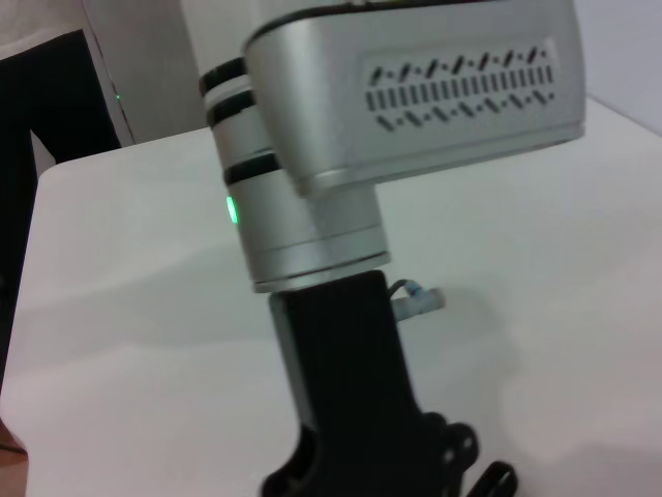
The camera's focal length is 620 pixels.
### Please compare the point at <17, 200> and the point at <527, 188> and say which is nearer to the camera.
the point at <527, 188>

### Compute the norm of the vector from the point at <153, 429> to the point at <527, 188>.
about 36.4cm

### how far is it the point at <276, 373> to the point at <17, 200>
about 90.0cm

